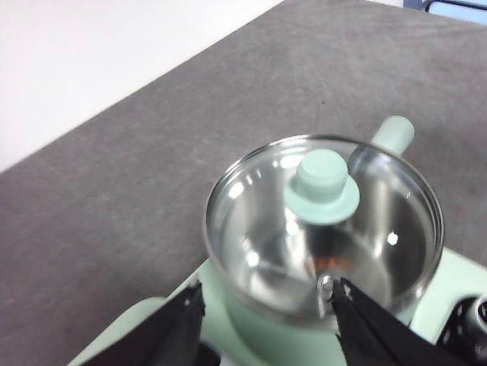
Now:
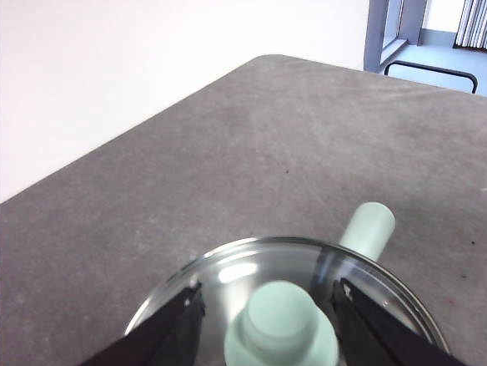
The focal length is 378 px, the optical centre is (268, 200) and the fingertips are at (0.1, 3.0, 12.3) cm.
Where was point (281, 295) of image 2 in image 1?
[324, 157]
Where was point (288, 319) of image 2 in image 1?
[329, 169]
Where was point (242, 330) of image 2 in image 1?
[295, 182]
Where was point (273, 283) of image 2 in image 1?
[319, 150]
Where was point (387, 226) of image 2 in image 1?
[408, 133]
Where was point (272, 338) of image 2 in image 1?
[317, 179]
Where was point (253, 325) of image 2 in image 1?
[305, 172]
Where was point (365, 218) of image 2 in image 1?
[390, 127]
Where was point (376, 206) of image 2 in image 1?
[400, 119]
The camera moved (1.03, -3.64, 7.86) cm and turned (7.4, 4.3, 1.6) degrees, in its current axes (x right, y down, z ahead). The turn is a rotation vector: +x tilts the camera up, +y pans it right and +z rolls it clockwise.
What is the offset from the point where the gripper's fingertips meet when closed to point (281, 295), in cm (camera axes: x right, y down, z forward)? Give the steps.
Match in image 1: (324, 157)
Lens distortion: small
With the camera's turn undone = (324, 157) rotated by (-7.4, -4.3, -1.6) degrees = (294, 205)
Parallax in y = 205 - 295 = -90 px
Pixels from centre = 205 - 200 = 5 px
Depth = (focal length × move down - pixels from centre × move ahead) / parallax = (378 × (-3.64) - 5 × 7.86) / (-90) = (-1375.92 - 39.3) / (-90) = -1415.22 / (-90) = 15.7 cm
Right of the camera = (x - centre x) × depth / focal length = (281 - 268) × 15.7 / 378 = 0.5 cm
Down from the camera = (y - centre y) × depth / focal length = (295 - 200) × 15.7 / 378 = 3.9 cm
From the fingertips = (right, down, depth) - fingertips = (0.5, 3.9, 15.7) - (0.1, 3.0, 12.3) = (0.4, 0.9, 3.4) cm
Would closing now pinch that exact spot? no
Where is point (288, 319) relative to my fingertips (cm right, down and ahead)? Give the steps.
Match in image 1: (329, 169)
Lens distortion: small
With the camera's turn undone = (329, 169) rotated by (-7.4, -4.3, -1.6) degrees = (300, 217)
Parallax in y = 217 - 319 = -102 px
Pixels from centre = 217 - 200 = 17 px
Depth = (focal length × move down - pixels from centre × move ahead) / parallax = (378 × (-3.64) - 17 × 7.86) / (-102) = (-1375.92 - 133.62) / (-102) = -1509.54 / (-102) = 14.8 cm
Right of the camera = (x - centre x) × depth / focal length = (288 - 268) × 14.8 / 378 = 0.8 cm
Down from the camera = (y - centre y) × depth / focal length = (319 - 200) × 14.8 / 378 = 4.7 cm
From the fingertips = (right, down, depth) - fingertips = (0.8, 4.7, 14.8) - (0.1, 3.0, 12.3) = (0.7, 1.7, 2.5) cm
Would closing now pinch that exact spot? no
